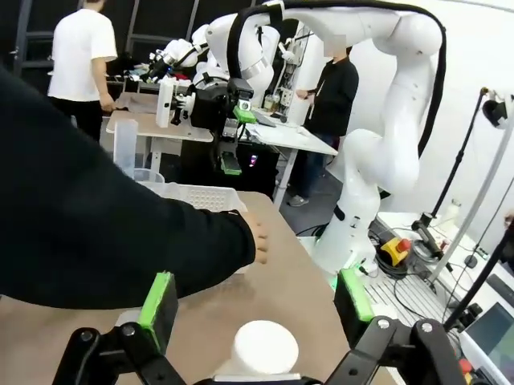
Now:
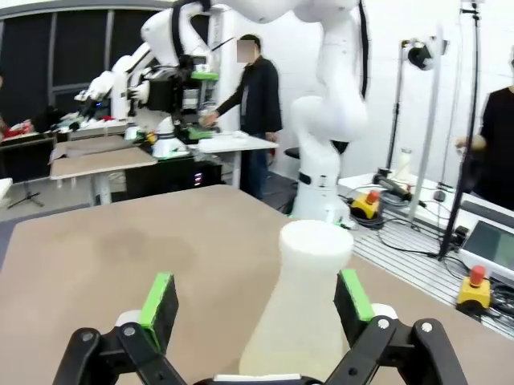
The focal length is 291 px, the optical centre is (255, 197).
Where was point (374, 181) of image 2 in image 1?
[413, 227]
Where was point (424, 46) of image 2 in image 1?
[503, 102]
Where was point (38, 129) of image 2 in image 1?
[110, 71]
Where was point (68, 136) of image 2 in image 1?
[138, 85]
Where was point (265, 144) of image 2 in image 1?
[324, 149]
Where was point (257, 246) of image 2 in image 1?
[262, 278]
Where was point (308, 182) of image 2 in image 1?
[341, 218]
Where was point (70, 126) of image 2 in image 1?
[141, 76]
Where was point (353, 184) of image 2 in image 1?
[393, 223]
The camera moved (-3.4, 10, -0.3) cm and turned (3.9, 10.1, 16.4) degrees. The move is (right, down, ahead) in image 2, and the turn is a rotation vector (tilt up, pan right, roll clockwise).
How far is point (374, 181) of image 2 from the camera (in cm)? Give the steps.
In image 1: (413, 227)
Lens distortion: too large to triangulate
Depth by eye ≈ 112.3 cm
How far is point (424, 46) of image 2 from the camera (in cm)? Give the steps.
In image 1: (503, 102)
Lens distortion: too large to triangulate
Depth by eye ≈ 96.9 cm
